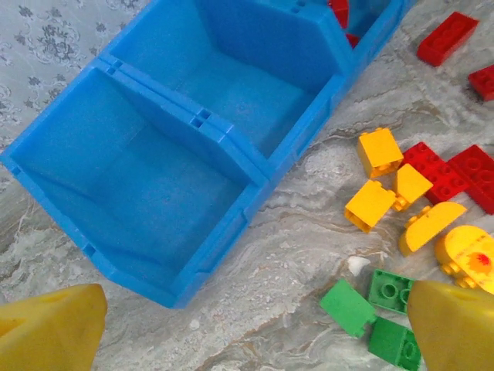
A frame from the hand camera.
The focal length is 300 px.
Aligning the claw with the red lego at x=451, y=34 in the gripper's frame takes 23 cm right and 8 cm up.
The side-to-side move that centers the gripper on the blue bin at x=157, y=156 is 13 cm left.
In the gripper's forward direction, the gap from the tips to the red lego at x=451, y=34 measures 33 cm.
Measured along the approach axis, the fingertips are short of the blue bin by 31 cm.
